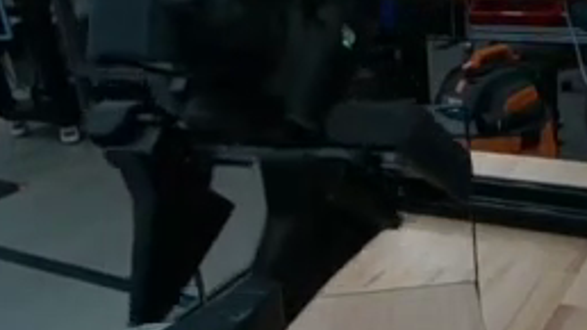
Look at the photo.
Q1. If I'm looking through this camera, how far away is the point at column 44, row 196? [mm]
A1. Around 3506 mm

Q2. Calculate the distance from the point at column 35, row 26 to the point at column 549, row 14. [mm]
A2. Around 2619 mm

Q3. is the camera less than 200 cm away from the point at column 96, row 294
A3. Nope

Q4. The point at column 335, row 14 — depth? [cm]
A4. Around 31.0 cm

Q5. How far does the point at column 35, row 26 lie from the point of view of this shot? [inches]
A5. Around 162.5 in

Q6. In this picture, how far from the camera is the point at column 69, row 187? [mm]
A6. Around 3553 mm

